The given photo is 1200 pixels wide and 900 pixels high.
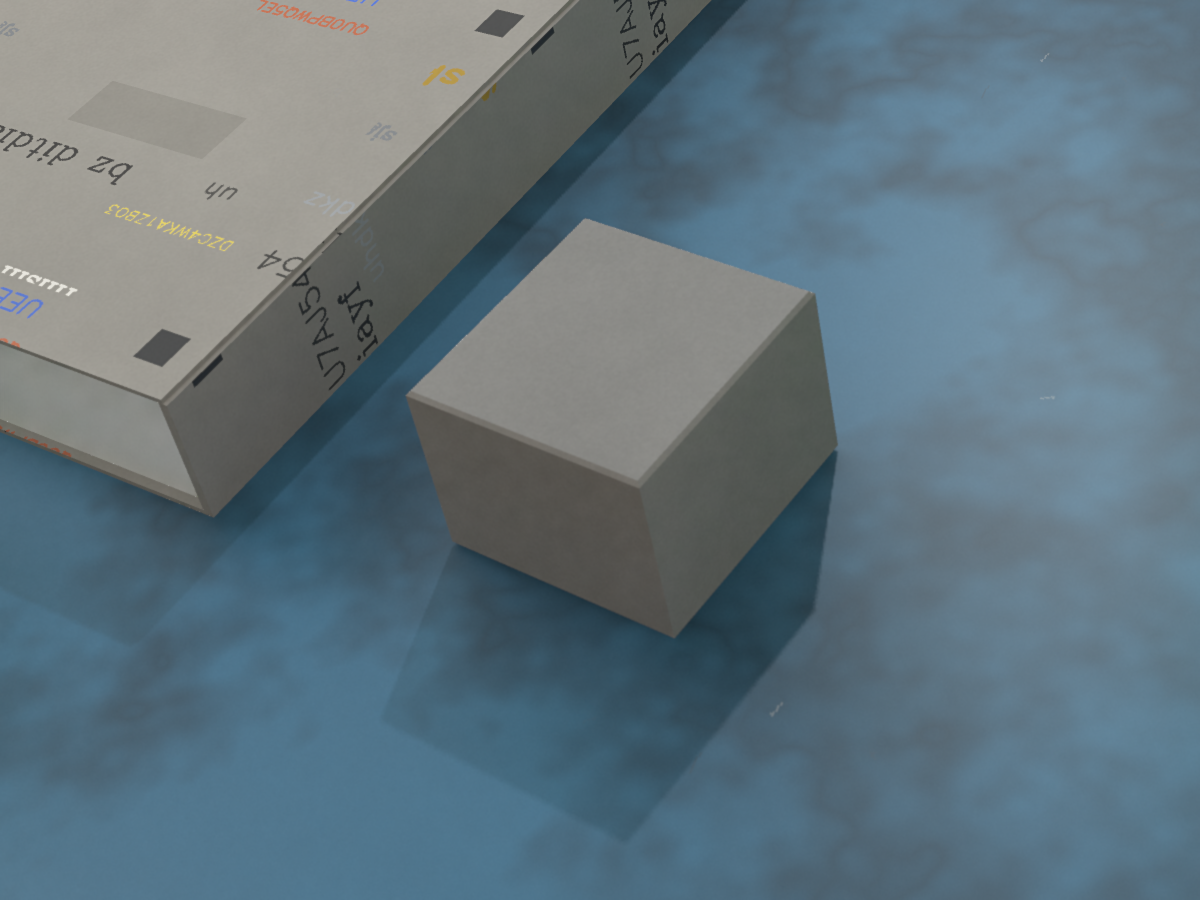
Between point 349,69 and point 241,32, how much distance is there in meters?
0.03

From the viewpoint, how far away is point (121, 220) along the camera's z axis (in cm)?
42.1

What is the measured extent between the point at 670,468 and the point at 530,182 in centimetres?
12.3

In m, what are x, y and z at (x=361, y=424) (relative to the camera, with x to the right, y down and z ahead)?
(-0.042, -0.004, 0.412)

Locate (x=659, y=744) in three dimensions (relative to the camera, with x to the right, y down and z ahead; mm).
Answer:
(9, 44, 348)

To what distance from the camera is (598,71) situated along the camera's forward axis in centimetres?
46.1

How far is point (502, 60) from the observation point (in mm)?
436

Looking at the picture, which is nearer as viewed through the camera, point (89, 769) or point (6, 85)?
point (89, 769)

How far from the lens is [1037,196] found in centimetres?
42.4

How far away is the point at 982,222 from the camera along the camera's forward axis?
0.42 meters

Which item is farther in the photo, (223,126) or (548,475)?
(223,126)

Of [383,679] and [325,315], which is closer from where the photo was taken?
[383,679]

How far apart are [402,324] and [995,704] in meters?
0.14

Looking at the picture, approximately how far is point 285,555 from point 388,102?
9.3cm

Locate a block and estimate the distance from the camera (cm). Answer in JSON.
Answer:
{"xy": [628, 422], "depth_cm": 34.9}

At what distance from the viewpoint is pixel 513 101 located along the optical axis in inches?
17.31

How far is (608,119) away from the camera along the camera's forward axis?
464 mm

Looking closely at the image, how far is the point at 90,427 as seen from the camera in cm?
41.0
